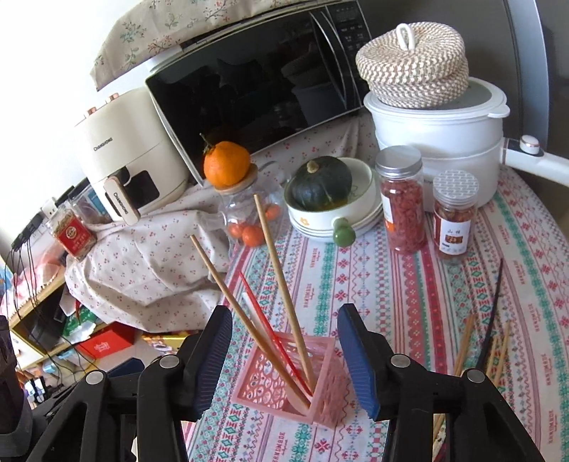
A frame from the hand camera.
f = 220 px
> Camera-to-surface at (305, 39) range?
The camera is 0.398 m from the surface at (305, 39).
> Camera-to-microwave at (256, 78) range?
The camera is 0.427 m from the microwave at (256, 78).
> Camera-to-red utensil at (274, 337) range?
The camera is 0.224 m from the red utensil at (274, 337).
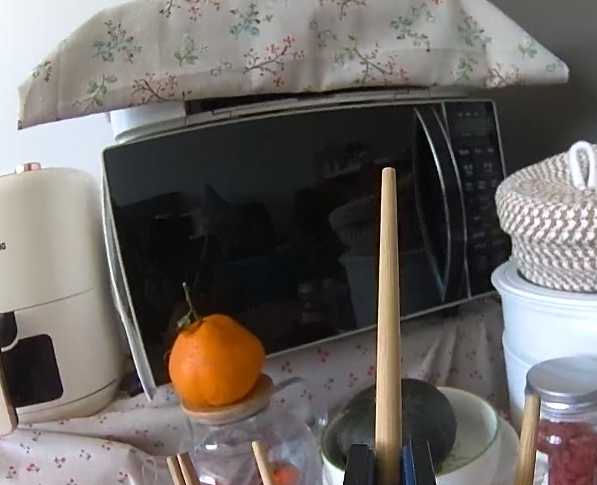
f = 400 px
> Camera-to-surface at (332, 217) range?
The camera is 0.506 m from the surface at (332, 217).
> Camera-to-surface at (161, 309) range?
The camera is 0.456 m from the surface at (161, 309).
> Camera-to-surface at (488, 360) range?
The camera is 0.591 m from the surface at (488, 360).
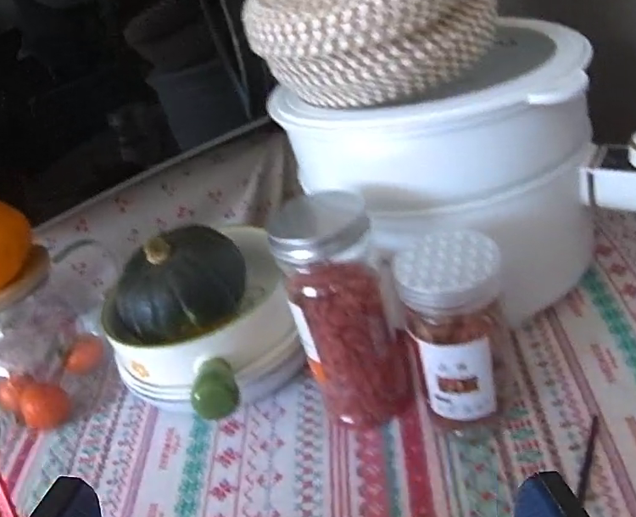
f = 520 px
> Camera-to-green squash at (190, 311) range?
The camera is 0.429 m from the green squash at (190, 311).
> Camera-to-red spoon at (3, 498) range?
The camera is 0.226 m from the red spoon at (3, 498).
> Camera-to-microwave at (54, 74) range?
The camera is 0.506 m from the microwave at (54, 74).
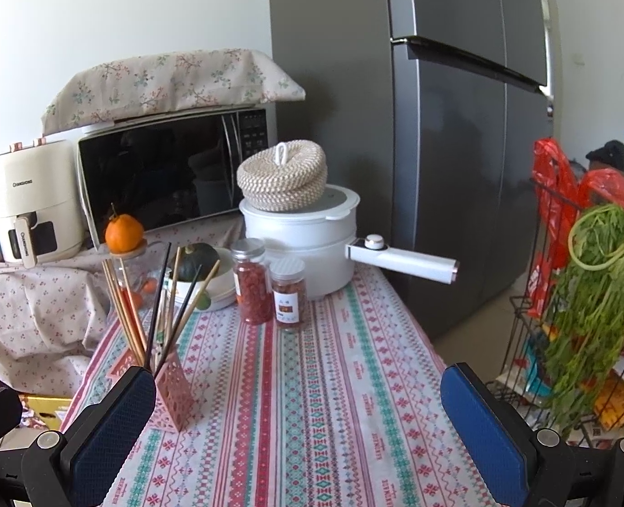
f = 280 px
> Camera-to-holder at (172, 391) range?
The camera is 0.370 m from the holder at (172, 391).
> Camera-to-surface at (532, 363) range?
The camera is 0.386 m from the surface at (532, 363).
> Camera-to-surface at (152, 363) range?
The camera is 0.391 m from the surface at (152, 363).
